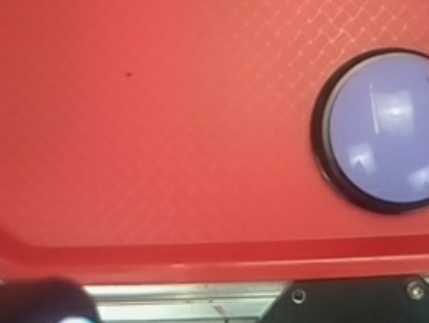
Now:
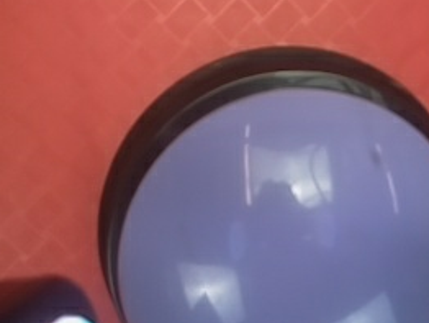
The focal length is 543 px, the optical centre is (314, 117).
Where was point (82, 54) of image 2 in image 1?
[297, 59]
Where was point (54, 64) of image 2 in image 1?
[286, 64]
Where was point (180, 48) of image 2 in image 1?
[340, 54]
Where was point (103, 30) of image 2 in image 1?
[306, 48]
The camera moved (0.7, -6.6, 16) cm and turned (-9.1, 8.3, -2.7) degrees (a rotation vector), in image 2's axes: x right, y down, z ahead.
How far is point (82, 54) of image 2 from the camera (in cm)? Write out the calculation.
Match in image 1: (297, 59)
Lens distortion: small
With the camera's turn undone = (297, 59) rotated by (9.1, -8.3, 2.7) degrees = (220, -35)
Parallax in x = 220 - 82 = 138 px
Pixels from centre = 220 - 314 = -94 px
Depth = (focal length * move right - pixels from centre * move ahead) / parallax = (543 * 0.7 - (-94) * 16) / 138 = (380.1 - (-1504)) / 138 = 1884.1 / 138 = 13.7 cm
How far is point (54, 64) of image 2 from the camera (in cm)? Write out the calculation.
Match in image 1: (286, 64)
Lens distortion: small
With the camera's turn undone = (286, 64) rotated by (9.1, -8.3, 2.7) degrees = (209, -30)
Parallax in x = 209 - 54 = 155 px
Pixels from centre = 209 - 314 = -105 px
Depth = (focal length * move right - pixels from centre * move ahead) / parallax = (543 * 0.7 - (-105) * 16) / 155 = (380.1 - (-1680)) / 155 = 2060.1 / 155 = 13.3 cm
